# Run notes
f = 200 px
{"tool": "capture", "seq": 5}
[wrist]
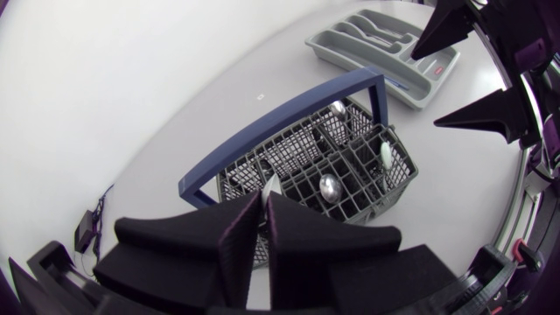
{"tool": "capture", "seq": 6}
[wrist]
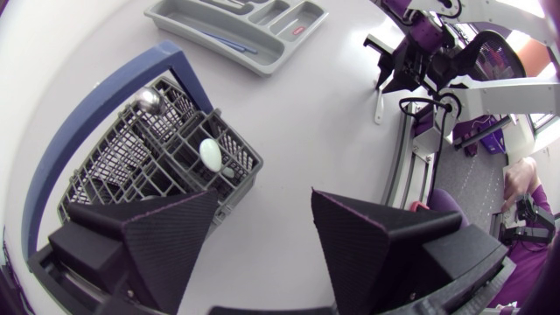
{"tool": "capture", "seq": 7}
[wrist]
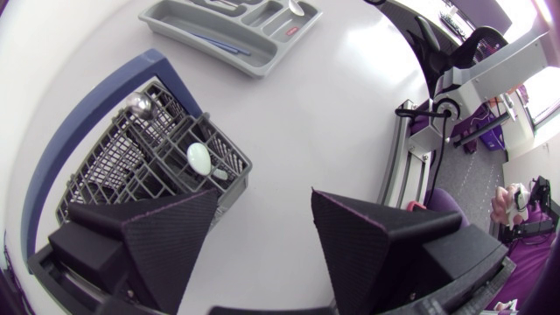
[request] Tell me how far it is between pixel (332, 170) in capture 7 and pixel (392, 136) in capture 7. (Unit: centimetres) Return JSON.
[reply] {"result_cm": 15.5}
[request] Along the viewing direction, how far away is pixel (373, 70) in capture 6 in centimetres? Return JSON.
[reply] {"result_cm": 38.9}
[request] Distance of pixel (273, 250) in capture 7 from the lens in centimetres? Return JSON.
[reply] {"result_cm": 24.9}
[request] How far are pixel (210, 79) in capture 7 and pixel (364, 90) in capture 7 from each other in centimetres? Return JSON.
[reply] {"result_cm": 30.1}
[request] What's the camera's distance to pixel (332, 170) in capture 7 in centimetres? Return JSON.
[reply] {"result_cm": 29.9}
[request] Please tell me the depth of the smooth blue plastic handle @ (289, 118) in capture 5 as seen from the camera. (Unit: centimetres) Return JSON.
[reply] {"result_cm": 14.0}
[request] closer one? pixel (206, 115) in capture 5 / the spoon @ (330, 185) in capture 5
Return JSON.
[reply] {"result": "spoon @ (330, 185) in capture 5"}
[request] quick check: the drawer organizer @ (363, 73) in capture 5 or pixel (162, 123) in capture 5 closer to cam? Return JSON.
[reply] {"result": "drawer organizer @ (363, 73) in capture 5"}
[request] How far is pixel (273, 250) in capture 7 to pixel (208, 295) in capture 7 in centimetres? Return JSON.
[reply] {"result_cm": 12.1}
